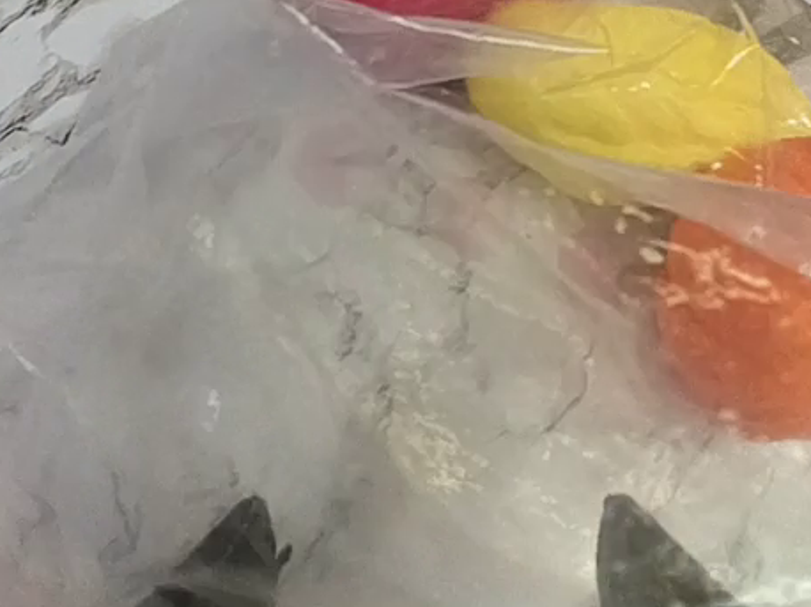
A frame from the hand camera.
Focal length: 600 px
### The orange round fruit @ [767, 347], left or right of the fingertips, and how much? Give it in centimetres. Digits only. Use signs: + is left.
-7.3

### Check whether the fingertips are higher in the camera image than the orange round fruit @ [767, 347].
no

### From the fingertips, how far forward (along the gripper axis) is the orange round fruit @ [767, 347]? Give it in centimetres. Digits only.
3.1

